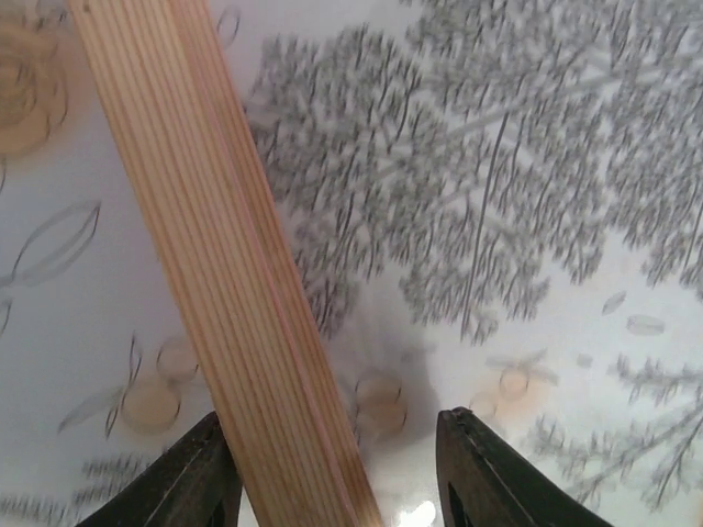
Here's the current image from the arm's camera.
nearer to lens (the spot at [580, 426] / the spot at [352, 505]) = the spot at [352, 505]
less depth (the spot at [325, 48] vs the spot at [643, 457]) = the spot at [325, 48]
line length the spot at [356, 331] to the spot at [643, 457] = 7.5 centimetres
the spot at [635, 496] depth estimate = 11.3 centimetres
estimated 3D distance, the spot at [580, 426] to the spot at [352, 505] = 5.7 centimetres
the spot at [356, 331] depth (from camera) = 9.9 centimetres
